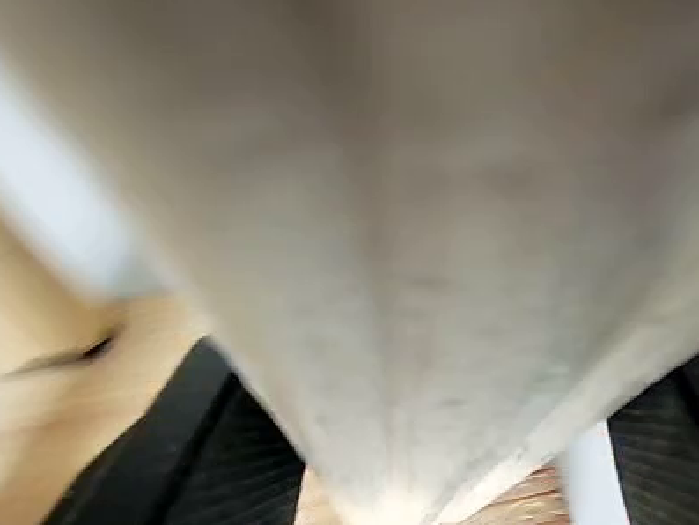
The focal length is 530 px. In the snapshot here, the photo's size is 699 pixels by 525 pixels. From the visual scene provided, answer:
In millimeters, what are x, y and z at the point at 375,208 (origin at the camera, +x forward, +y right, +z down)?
(43, 2, -4)

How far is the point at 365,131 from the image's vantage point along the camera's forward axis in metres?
0.038

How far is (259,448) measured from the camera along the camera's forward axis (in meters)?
0.070

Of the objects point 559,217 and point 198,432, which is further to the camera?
point 198,432

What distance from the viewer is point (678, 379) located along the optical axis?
0.059m

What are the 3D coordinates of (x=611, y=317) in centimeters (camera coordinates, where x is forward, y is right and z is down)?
(5.1, 2.7, 0.6)

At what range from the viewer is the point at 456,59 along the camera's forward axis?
0.111 ft

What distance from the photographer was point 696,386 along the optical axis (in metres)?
0.058

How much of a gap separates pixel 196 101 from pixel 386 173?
0.014 m

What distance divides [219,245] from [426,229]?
0.060ft

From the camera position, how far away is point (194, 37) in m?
0.036

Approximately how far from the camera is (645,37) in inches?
1.25

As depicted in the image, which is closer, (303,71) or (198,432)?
(303,71)

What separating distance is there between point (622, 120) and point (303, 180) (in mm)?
24

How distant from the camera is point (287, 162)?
0.134 feet

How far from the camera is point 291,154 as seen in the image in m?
0.040

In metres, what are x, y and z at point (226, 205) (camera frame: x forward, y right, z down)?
(0.045, -0.010, -0.005)
